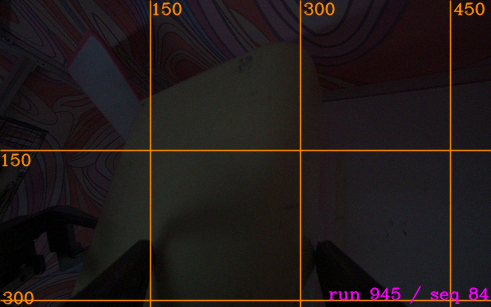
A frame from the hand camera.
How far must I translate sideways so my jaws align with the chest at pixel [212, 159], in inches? left: 0.6
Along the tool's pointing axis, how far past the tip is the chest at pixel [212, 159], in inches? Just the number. 1.0
